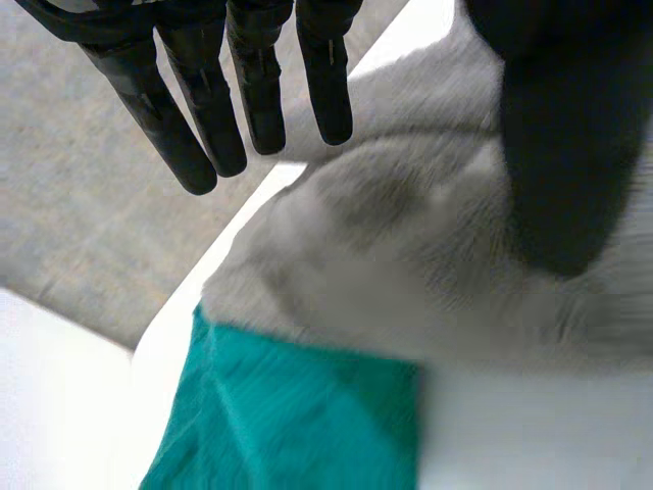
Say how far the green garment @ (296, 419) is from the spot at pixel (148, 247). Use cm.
approx. 45.5 centimeters

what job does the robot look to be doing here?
handling fabric, maybe folding or sorting

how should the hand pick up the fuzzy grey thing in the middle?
Pinch a raised fold gently between thumb and fingers, then lift slowly so it doesn't drag anything else along.

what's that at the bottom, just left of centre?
a piece of teal cloth

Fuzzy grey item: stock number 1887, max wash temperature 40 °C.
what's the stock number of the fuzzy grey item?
Its stock number is 1887.

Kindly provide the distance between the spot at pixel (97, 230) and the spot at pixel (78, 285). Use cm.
approx. 8.5 centimeters

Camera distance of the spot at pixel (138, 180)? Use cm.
approx. 53.1 centimeters

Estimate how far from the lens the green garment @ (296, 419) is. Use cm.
approx. 18.5 centimeters

